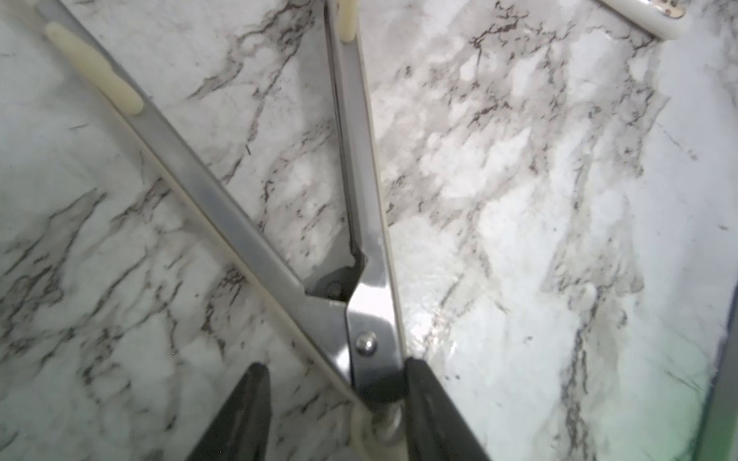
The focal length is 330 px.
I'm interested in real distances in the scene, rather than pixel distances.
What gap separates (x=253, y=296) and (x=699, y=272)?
0.180m

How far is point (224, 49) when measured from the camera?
0.110 m

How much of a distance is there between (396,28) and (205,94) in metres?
0.080

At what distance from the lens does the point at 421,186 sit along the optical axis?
0.125 m

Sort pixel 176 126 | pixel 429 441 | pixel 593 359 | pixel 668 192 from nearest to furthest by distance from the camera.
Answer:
pixel 429 441 → pixel 176 126 → pixel 593 359 → pixel 668 192

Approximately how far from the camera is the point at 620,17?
0.167 m

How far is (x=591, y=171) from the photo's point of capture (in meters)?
0.148

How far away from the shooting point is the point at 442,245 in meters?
0.124

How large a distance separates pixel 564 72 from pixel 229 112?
146mm

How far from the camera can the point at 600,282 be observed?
0.461ft

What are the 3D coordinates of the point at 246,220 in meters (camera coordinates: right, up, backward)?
(-0.037, 0.003, -0.096)

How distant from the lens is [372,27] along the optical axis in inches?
5.05

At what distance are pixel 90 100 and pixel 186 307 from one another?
0.230ft

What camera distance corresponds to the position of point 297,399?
0.339 feet

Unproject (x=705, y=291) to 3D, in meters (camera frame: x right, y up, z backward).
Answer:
(0.137, -0.022, -0.154)

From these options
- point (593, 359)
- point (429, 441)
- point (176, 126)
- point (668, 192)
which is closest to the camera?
point (429, 441)

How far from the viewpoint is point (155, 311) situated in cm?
9.5

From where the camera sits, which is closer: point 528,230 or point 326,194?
point 326,194

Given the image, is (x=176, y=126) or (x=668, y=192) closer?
(x=176, y=126)

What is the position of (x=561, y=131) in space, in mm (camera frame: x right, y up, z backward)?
(81, 40, -147)

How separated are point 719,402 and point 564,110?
0.383 ft

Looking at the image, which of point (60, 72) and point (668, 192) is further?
point (668, 192)

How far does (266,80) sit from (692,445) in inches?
7.80
